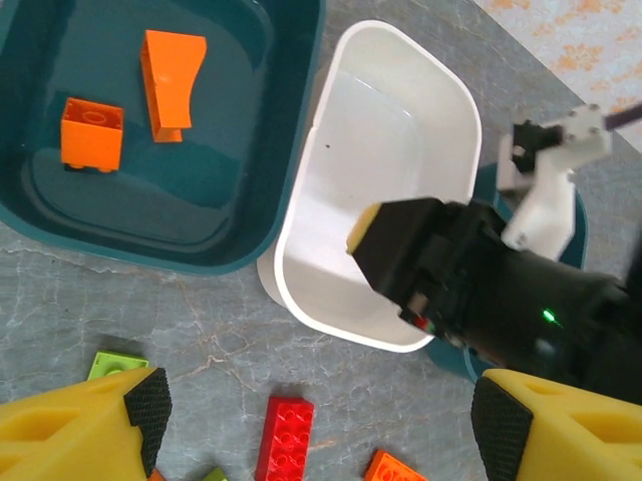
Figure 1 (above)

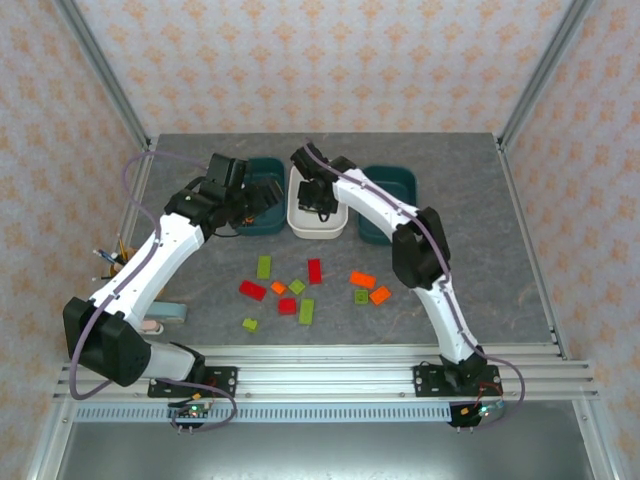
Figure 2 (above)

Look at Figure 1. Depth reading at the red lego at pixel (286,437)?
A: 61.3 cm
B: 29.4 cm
B
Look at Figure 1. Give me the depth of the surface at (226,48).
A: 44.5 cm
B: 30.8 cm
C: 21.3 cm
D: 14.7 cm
B
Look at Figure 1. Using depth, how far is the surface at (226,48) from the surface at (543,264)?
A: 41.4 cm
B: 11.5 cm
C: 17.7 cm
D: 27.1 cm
D
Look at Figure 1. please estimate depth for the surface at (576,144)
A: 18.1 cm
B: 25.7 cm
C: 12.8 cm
A
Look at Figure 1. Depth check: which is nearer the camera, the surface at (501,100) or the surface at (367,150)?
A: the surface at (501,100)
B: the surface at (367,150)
B
